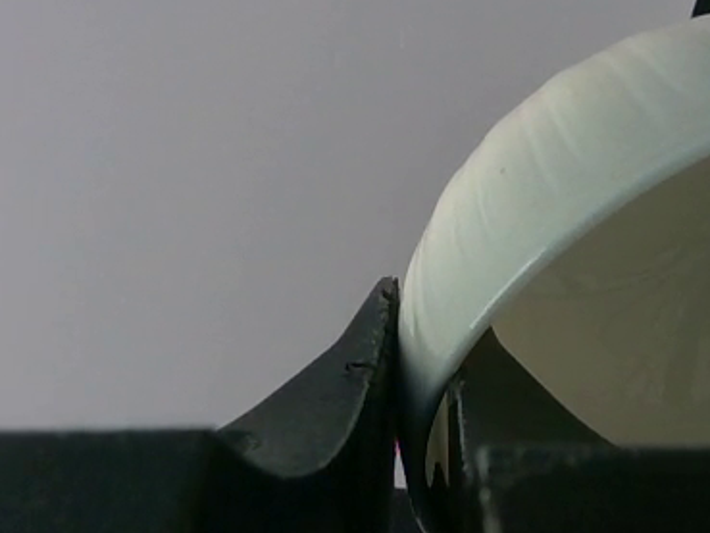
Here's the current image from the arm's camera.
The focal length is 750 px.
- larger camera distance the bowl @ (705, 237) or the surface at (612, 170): the bowl @ (705, 237)
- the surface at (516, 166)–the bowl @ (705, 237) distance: 6.5 centimetres
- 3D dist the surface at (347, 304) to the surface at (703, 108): 25.8 centimetres
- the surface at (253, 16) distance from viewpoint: 27.5 centimetres
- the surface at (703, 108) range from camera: 9.2 centimetres
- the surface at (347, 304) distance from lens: 34.2 centimetres
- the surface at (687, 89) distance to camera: 9.5 centimetres
